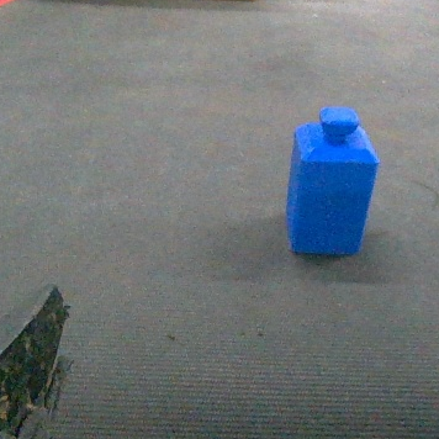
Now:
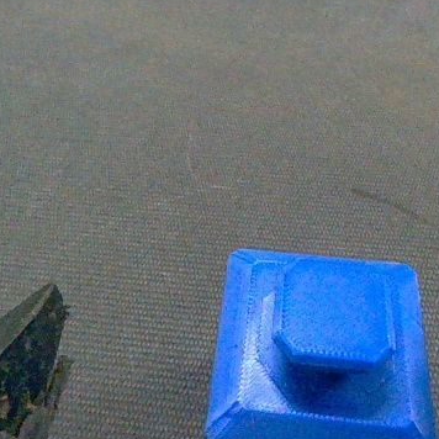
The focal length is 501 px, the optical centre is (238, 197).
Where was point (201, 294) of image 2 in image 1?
[265, 192]
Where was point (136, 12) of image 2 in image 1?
[188, 97]
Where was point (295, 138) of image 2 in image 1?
hidden
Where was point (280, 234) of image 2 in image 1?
hidden
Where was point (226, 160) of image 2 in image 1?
[262, 150]
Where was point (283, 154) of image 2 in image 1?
hidden
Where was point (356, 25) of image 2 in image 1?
[317, 101]
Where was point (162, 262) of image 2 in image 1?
[241, 183]
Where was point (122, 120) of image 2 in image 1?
[200, 137]
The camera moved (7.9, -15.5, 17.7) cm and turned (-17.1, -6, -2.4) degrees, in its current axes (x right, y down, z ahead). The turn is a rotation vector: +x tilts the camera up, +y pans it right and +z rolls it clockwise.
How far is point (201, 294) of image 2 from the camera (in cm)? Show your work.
Same point in image 1: (265, 192)
Lens distortion: small
Without the rotation = (265, 192) rotated by (17.1, 6, 2.4) degrees = (325, 39)
Parallax in y = 39 − 294 = -255 px
Pixels from centre = 39 − 197 = -158 px
Depth = (focal length × move down − pixels from centre × move ahead) ÷ parallax = (501 × (-15.5) − (-158) × 17.7) ÷ (-255) = (-7765.5 − (-2796.6)) ÷ (-255) = -4968.9 ÷ (-255) = 19.5 cm
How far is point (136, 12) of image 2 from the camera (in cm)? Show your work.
Same point in image 1: (188, 97)
Lens distortion: small
Without the rotation = (188, 97) rotated by (17.1, 6, 2.4) degrees = (246, -74)
Parallax in x = 246 − 136 = 110 px
Pixels from centre = 246 − 238 = 8 px
Depth = (focal length × move right − pixels from centre × move ahead) ÷ parallax = (501 × 7.9 − 8 × 17.7) ÷ 110 = (3957.9 − 141.6) ÷ 110 = 3816.3 ÷ 110 = 34.7 cm
